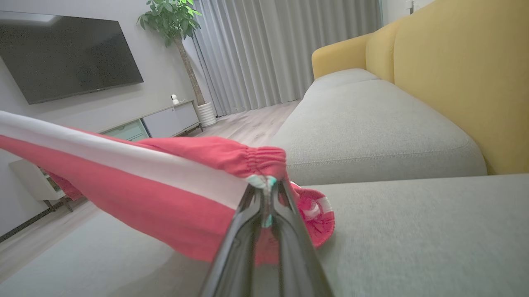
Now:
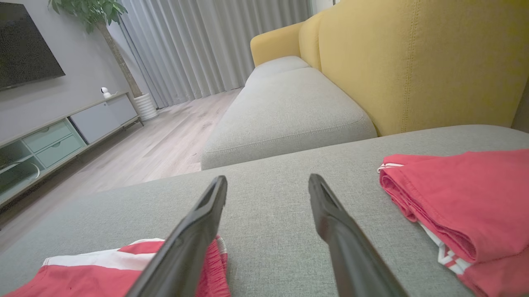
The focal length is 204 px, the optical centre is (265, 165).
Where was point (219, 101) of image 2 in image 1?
[274, 113]
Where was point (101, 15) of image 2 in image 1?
[179, 30]
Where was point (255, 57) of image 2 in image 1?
[315, 70]
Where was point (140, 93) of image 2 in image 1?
[204, 101]
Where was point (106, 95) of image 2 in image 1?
[174, 101]
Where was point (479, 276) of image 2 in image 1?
out of view
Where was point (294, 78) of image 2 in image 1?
[362, 90]
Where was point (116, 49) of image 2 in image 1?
[188, 61]
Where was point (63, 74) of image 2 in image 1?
[142, 81]
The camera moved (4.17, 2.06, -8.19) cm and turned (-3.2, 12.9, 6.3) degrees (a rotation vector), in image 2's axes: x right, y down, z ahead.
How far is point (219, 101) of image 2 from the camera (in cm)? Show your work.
In image 1: (274, 113)
Lens distortion: small
Corrected for the turn = (274, 113) rotated by (3.2, -12.9, -6.3) degrees = (221, 101)
Disparity in x = 221 - 219 = 2 px, too small to triangulate
Estimated depth ≈ 299.8 cm
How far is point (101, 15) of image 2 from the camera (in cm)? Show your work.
In image 1: (179, 30)
Lens distortion: too large to triangulate
Estimated depth ≈ 253.6 cm
